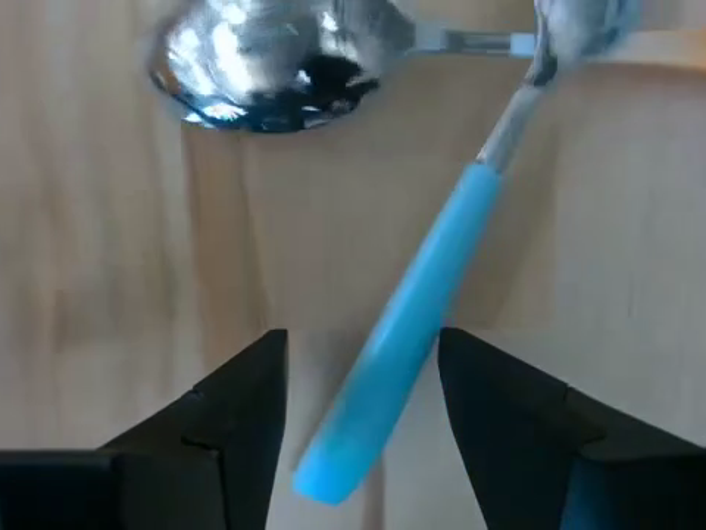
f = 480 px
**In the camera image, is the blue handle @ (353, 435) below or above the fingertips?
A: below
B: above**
A

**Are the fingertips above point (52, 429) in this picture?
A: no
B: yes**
B

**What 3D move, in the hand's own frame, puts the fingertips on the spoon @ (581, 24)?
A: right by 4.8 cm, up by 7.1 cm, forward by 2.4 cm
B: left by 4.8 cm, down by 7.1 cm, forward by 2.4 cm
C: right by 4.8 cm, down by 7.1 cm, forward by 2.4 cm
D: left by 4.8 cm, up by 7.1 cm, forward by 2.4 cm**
A

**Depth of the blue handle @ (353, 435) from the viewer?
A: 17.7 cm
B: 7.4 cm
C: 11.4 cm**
C

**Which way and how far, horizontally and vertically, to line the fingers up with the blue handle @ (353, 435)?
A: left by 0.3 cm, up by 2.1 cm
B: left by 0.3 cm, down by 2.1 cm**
B

